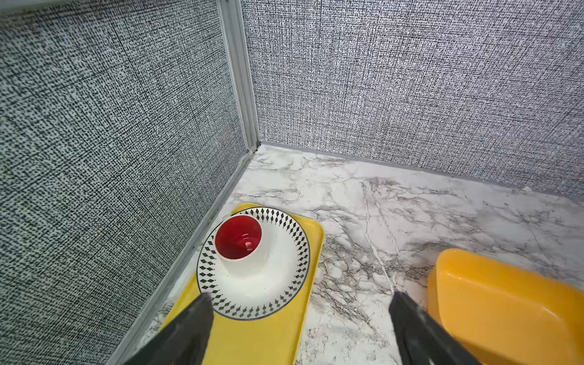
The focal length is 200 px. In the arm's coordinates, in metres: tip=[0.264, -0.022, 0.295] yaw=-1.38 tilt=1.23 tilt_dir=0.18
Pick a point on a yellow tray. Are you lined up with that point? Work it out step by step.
Yellow tray: at (262, 341)
Going straight down, the gripper lands at: (292, 364)
Error right in the image: about -0.046 m
Error up in the image: about 0.026 m
Image right, in the arm's axes = (cos(yaw), sin(yaw)) = (cos(-1.38), sin(-1.38)) = (0.190, -0.982)
Image up, in the arm's axes = (-sin(yaw), cos(yaw)) = (0.982, 0.190)
Move = error right * image right + error up * image up = -0.046 * (0.190, -0.982) + 0.026 * (0.982, 0.190) = (0.017, 0.050) m
Goal = tip + move = (0.264, -0.022) + (0.017, 0.050) = (0.281, 0.028) m
Distance to move = sqrt(0.017^2 + 0.050^2) = 0.053 m
Lined up (within 0.02 m)? 0.053 >= 0.02, so no
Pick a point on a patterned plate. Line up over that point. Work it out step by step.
Patterned plate: at (248, 298)
Going straight down, the gripper lands at: (292, 364)
Error right in the image: about -0.076 m
Error up in the image: about 0.081 m
Image right, in the arm's axes = (cos(yaw), sin(yaw)) = (cos(-1.38), sin(-1.38)) = (0.190, -0.982)
Image up, in the arm's axes = (-sin(yaw), cos(yaw)) = (0.982, 0.190)
Move = error right * image right + error up * image up = -0.076 * (0.190, -0.982) + 0.081 * (0.982, 0.190) = (0.065, 0.090) m
Goal = tip + move = (0.264, -0.022) + (0.065, 0.090) = (0.329, 0.068) m
Distance to move = sqrt(0.065^2 + 0.090^2) = 0.111 m
Lined up already (within 0.02 m)? 0.111 >= 0.02, so no
